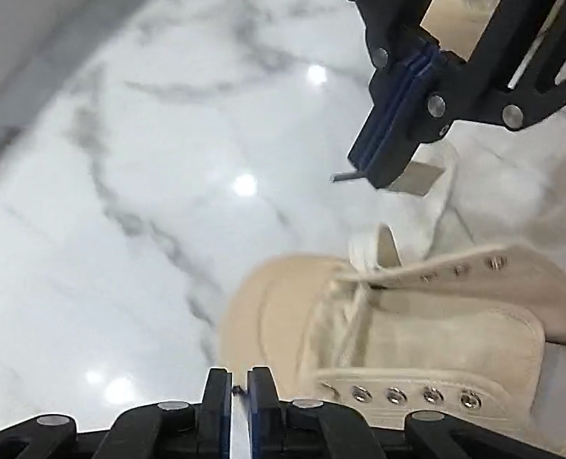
From the camera, how far is the white marble table seen at x=97, y=201 in cm? -> About 43.4 centimeters
Estimate the camera's range to the beige canvas shoe seen at x=442, y=341. Report lengths in cm. -> About 24.7 centimeters
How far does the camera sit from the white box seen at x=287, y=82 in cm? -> Not in view
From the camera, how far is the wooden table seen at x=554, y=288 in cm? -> No wooden table visible
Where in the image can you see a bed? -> Bed not found
What's the distance to the spot at x=233, y=130 from the camera position in cm? -> About 44.1 centimeters
